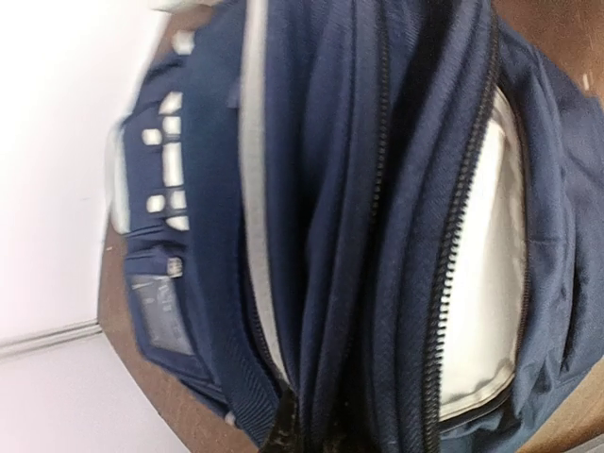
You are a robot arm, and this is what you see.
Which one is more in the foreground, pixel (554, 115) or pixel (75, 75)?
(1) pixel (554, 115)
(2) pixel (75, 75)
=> (1) pixel (554, 115)
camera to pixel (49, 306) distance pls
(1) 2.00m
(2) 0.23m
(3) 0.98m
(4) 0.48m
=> (4) 0.48m
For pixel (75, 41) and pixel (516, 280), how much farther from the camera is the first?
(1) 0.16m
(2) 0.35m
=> (1) 0.16m
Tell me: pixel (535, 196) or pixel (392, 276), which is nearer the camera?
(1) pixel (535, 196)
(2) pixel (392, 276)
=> (2) pixel (392, 276)
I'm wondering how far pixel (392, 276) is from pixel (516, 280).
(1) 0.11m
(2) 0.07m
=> (1) 0.11m
